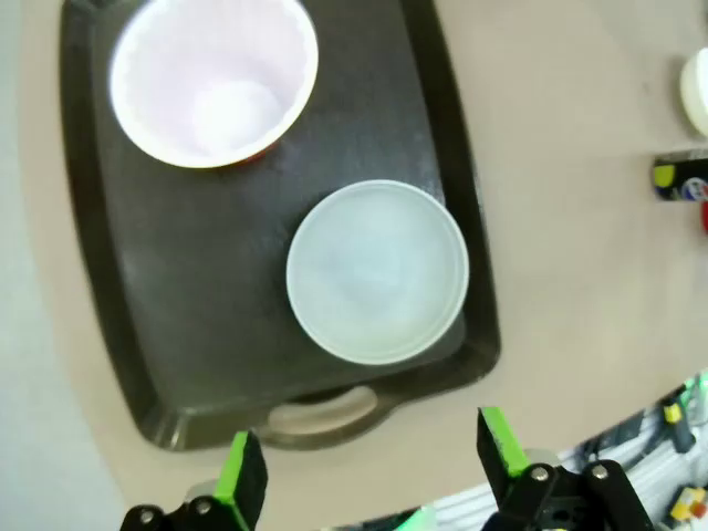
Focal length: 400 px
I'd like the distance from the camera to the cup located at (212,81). 23.4 cm
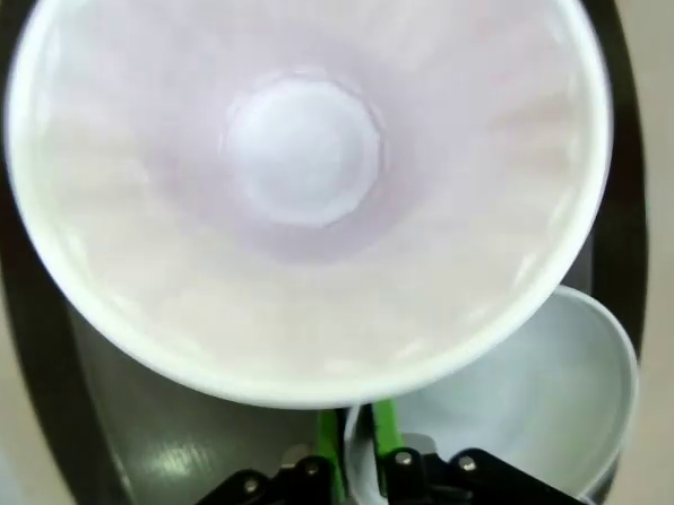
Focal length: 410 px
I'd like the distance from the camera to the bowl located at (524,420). 15.0 cm
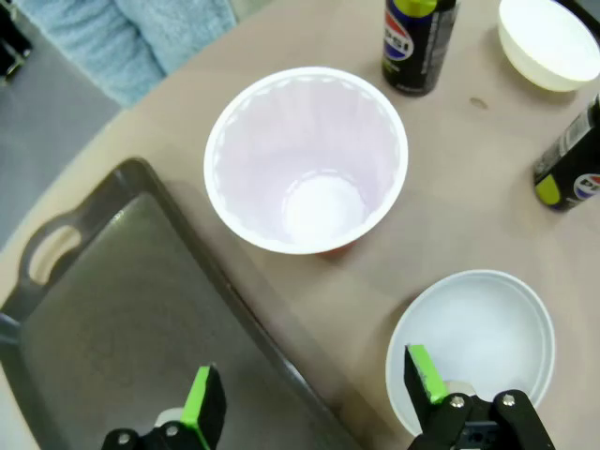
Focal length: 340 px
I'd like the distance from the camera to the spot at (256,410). 22.3 cm
